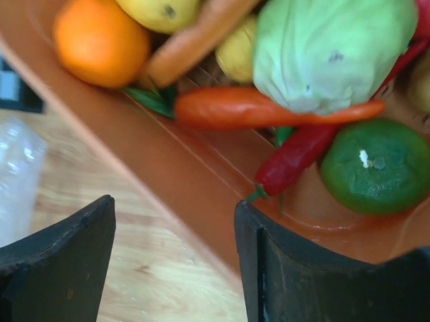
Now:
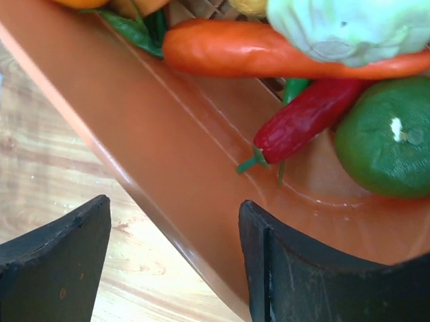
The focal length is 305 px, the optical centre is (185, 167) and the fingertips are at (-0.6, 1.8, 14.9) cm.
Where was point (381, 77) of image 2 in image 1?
[347, 120]
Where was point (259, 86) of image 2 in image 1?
[255, 135]
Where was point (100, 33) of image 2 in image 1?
[126, 104]
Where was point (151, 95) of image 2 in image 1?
[168, 149]
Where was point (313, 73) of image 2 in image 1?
[295, 121]
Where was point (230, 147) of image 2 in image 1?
[235, 185]
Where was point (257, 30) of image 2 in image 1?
[248, 92]
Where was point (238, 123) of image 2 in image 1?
[240, 166]
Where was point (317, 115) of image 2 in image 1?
[303, 153]
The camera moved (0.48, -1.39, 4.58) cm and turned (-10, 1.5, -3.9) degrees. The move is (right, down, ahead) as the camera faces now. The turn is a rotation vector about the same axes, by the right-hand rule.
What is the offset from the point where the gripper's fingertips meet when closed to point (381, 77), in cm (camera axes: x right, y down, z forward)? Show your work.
Match in image 1: (347, 120)
Lens distortion: small
With the camera's turn undone = (347, 120) rotated by (10, -1.5, 3.9) degrees = (348, 76)
Shift in x = 348 - 381 = -33 px
Pixels from centre = 348 - 185 = 163 px
Depth = (focal length · move right - pixels from centre · move ahead) / shift = (305 · 0.48 - 163 · 4.58) / (-33) = (146.4 - 746.54) / (-33) = -600.14 / (-33) = 18.2 cm
Right of the camera ≈ 11.9 cm
Down from the camera ≈ -5.5 cm
Offset = (right, down, depth) - fingertips = (11.9, -5.5, 18.2) - (-0.6, 1.8, 14.9) = (12.5, -7.3, 3.3) cm
Between the fingers? no
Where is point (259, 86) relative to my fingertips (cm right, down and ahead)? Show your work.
Match in image 1: (255, 135)
Lens distortion: small
With the camera's turn undone = (255, 135) rotated by (10, -1.5, 3.9) degrees = (253, 85)
Shift in x = 253 - 259 = -6 px, too small to triangulate
Estimated depth ≈ 24.1 cm
Right of the camera = (x - centre x) · depth / focal length = (259 - 185) · 24.1 / 305 = 5.8 cm
Down from the camera = (y - centre y) · depth / focal length = (86 - 167) · 24.1 / 305 = -6.4 cm
Offset = (right, down, depth) - fingertips = (5.8, -6.4, 24.1) - (-0.6, 1.8, 14.9) = (6.4, -8.2, 9.2) cm
Between the fingers? no
